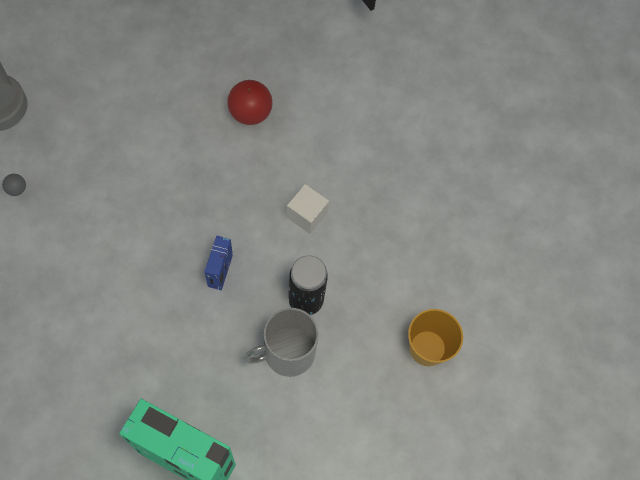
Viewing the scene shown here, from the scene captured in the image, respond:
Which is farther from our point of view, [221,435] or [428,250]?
[428,250]

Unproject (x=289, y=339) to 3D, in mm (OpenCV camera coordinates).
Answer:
(-52, 169, 1461)

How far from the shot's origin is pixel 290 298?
1.444 m

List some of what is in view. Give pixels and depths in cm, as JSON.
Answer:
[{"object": "cup", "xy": [434, 337], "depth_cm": 147.5}, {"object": "cube", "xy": [307, 208], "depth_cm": 149.9}]

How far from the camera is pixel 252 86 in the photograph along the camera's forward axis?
156.1 cm

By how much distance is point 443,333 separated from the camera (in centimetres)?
145.9

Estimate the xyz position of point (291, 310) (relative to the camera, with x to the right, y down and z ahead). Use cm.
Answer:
(-4.6, 11.3, 137.4)

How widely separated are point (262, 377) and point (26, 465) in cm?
39.9

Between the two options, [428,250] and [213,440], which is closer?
[213,440]

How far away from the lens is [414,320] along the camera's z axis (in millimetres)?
1404

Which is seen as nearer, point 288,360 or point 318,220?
point 288,360

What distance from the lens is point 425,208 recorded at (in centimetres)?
156.9

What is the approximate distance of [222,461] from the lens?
120.1cm

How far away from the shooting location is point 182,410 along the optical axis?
1.412 metres

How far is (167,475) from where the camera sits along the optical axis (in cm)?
137.3

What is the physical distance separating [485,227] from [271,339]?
17.32 inches

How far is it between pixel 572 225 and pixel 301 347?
547 millimetres

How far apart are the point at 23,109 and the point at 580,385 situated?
1.111m
